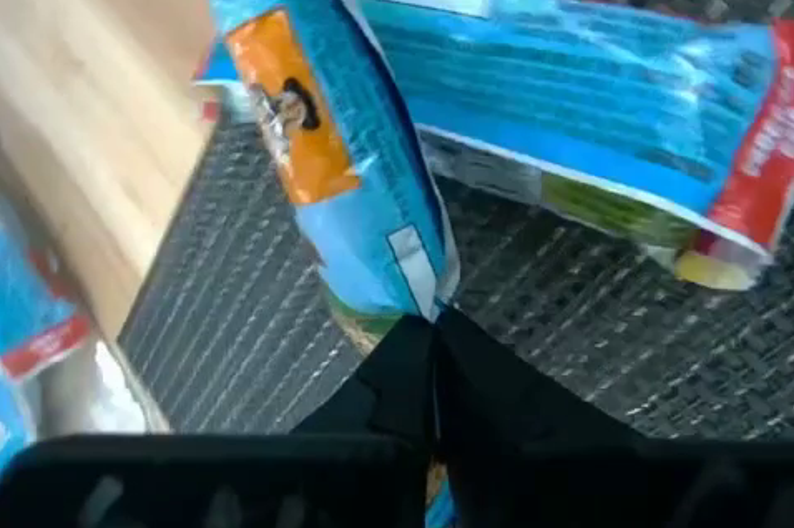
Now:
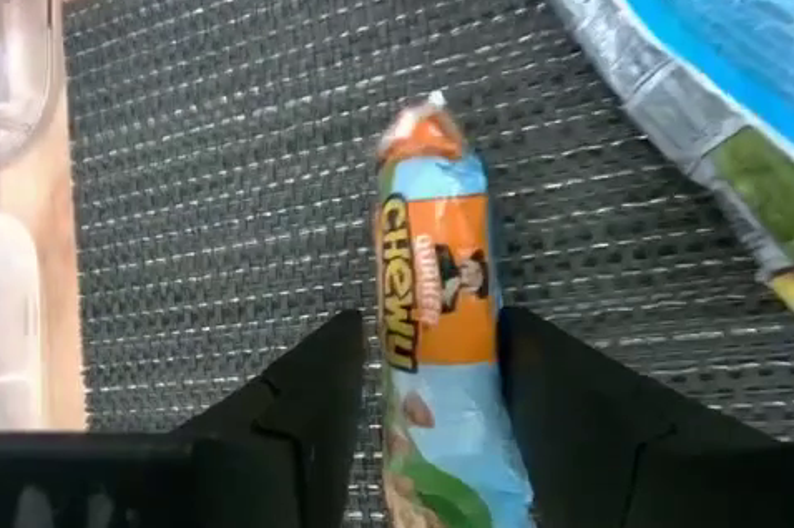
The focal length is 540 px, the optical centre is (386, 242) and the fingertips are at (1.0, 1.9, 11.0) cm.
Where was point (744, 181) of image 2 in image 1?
[581, 208]
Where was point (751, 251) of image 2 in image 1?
[638, 247]
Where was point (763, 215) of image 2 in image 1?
[613, 223]
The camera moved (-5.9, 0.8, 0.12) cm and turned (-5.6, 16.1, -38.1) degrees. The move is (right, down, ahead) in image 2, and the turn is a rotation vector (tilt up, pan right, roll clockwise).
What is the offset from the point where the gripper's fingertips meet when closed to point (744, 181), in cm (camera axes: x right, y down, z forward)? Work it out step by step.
In image 1: (581, 208)
Lens distortion: small
Without the rotation = (581, 208) rotated by (5.6, -16.1, 38.1) degrees = (429, 235)
Disparity in x = 429 - 744 = -315 px
Pixels from centre = 429 - 386 = 43 px
Depth = (focal length × move right - pixels from centre × move ahead) / disparity = (540 × (-5.9) - 43 × 0.12) / (-315) = (-3186 - 5.16) / (-315) = -3191.16 / (-315) = 10.1 cm
Right of the camera = (x - centre x) × depth / focal length = (744 - 386) × 10.1 / 540 = 6.7 cm
Down from the camera = (y - centre y) × depth / focal length = (181 - 242) × 10.1 / 540 = -1.1 cm
From the fingertips = (right, down, depth) - fingertips = (6.7, -1.1, 10.1) - (1.0, 1.9, 11.0) = (5.7, -3.0, -0.9) cm
Would closing now pinch that exact spot? no
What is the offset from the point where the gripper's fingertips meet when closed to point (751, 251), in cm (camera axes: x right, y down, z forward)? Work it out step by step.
In image 1: (638, 247)
Lens distortion: small
Without the rotation = (638, 247) rotated by (5.6, -16.1, 38.1) degrees = (445, 294)
Disparity in x = 445 - 751 = -306 px
Pixels from centre = 445 - 386 = 59 px
Depth = (focal length × move right - pixels from centre × move ahead) / disparity = (540 × (-5.9) - 59 × 0.12) / (-306) = (-3186 - 7.08) / (-306) = -3193.08 / (-306) = 10.4 cm
Right of the camera = (x - centre x) × depth / focal length = (751 - 386) × 10.4 / 540 = 7.0 cm
Down from the camera = (y - centre y) × depth / focal length = (251 - 242) × 10.4 / 540 = 0.2 cm
From the fingertips = (right, down, depth) - fingertips = (7.0, 0.2, 10.4) - (1.0, 1.9, 11.0) = (6.0, -1.7, -0.6) cm
Would closing now pinch that exact spot? no
